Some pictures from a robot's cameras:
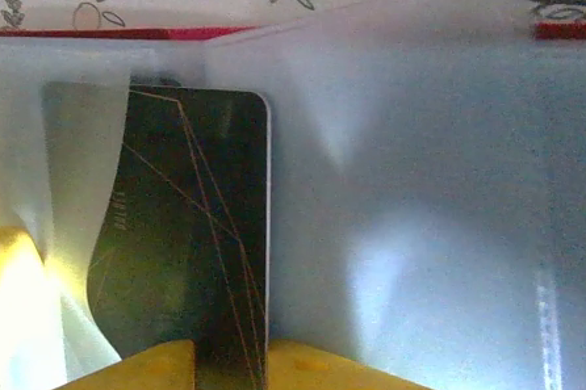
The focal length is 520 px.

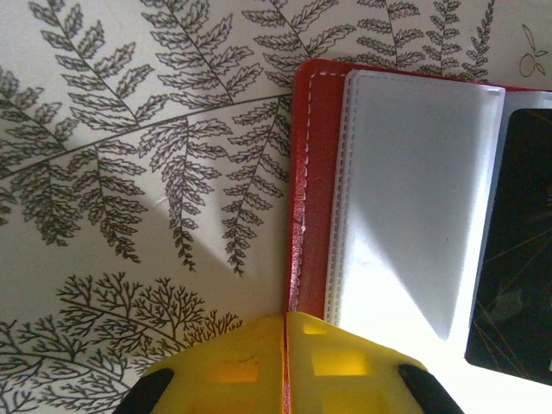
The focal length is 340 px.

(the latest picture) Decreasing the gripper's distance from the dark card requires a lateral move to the right.
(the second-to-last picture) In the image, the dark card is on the left.
